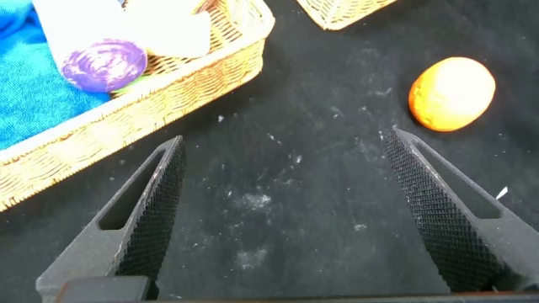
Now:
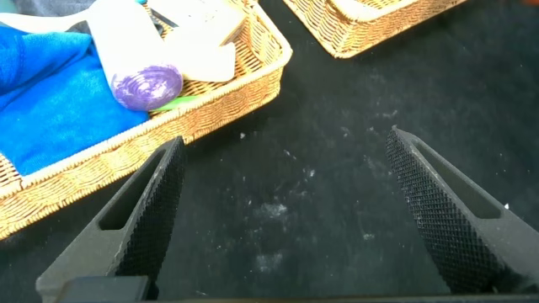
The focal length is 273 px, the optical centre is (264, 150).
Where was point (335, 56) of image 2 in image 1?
[324, 28]
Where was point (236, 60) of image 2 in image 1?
[212, 32]
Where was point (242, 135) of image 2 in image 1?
[221, 117]
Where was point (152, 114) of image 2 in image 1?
[114, 95]
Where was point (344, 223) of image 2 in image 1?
[333, 213]
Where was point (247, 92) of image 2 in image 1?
[223, 68]
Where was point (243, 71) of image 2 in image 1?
[221, 45]
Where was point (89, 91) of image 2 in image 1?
[31, 69]
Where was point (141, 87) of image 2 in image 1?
[94, 64]
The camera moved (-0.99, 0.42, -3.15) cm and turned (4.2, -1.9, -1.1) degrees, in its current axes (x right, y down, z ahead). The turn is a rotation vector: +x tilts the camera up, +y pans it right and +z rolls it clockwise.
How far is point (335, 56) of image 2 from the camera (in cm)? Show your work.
In image 1: (324, 28)
Lens distortion: small
Without the rotation = (324, 28) rotated by (-4.2, 1.9, 1.1) degrees = (334, 52)
Shift in y = 52 − 56 = -4 px, too small to triangulate
Depth by eye ≈ 37.9 cm
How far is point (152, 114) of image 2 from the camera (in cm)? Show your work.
In image 1: (114, 95)
Lens distortion: small
Without the rotation = (114, 95) rotated by (-4.2, 1.9, 1.1) degrees = (128, 114)
Shift in x = 128 − 152 = -24 px
Pixels from centre = 128 − 264 = -136 px
Depth = (focal length × move right − pixels from centre × move ahead) / shift = (273 × (-0.99) − (-136) × (-3.15)) / (-24) = (-270.27 − 428.4) / (-24) = -698.67 / (-24) = 29.1 cm
